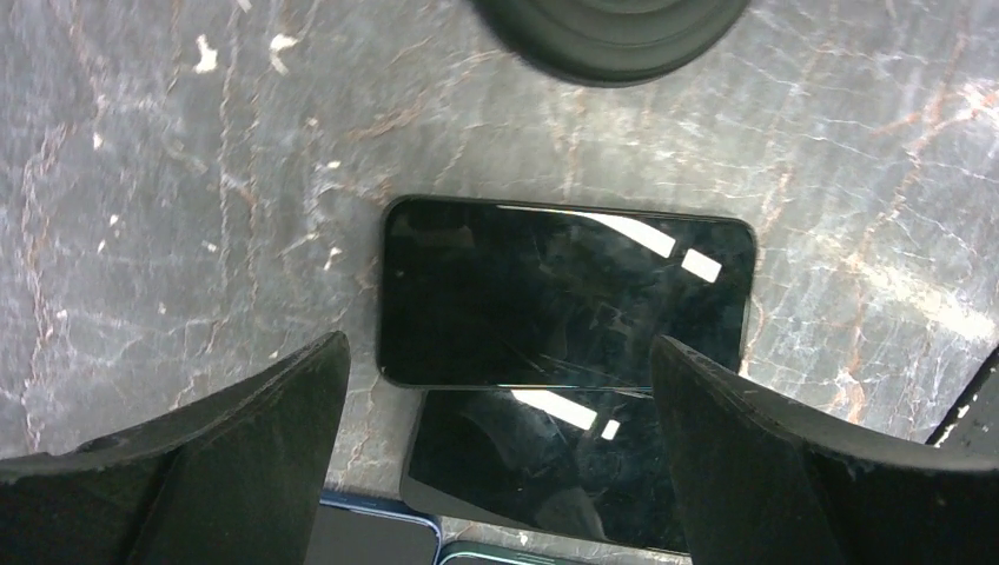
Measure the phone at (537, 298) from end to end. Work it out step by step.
Real span ~ 14.3 cm
Opposite edges: (381, 289), (745, 310)
Span in pixels = sqrt((745 - 381)**2 + (310 - 289)**2) = 365 px
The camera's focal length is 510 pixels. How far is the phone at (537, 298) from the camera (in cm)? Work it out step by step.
Distance = focal length * real span / span in pixels = 510 * 14.3 / 365 = 20.0 cm
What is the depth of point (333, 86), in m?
0.175
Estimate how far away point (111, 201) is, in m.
0.175
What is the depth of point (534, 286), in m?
0.189
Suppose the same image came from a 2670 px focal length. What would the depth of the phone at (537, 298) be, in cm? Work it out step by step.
Distance = focal length * real span / span in pixels = 2670 * 14.3 / 365 = 104.6 cm
